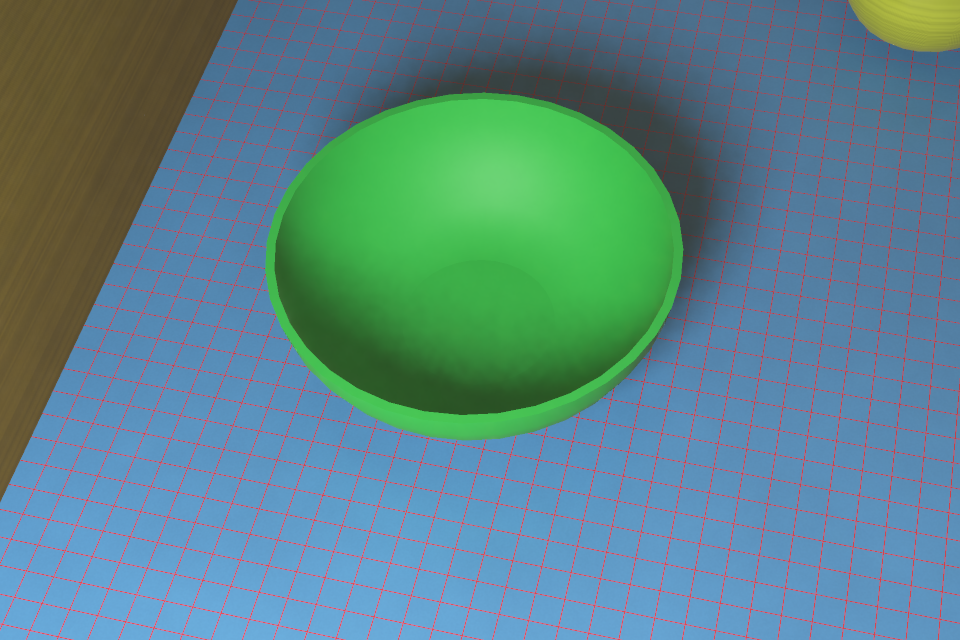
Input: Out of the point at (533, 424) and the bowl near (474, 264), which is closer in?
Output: Looks like the point at (533, 424).
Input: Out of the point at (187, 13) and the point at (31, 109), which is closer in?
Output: Looks like the point at (31, 109).
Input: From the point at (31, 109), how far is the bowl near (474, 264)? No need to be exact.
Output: Close to 16 centimetres.
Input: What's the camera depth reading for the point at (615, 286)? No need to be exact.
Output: That's 54 centimetres.
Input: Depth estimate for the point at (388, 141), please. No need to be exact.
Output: About 55 centimetres from the camera.
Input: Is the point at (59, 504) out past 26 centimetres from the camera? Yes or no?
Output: Yes
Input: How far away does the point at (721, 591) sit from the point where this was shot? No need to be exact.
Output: It's about 49 centimetres away.
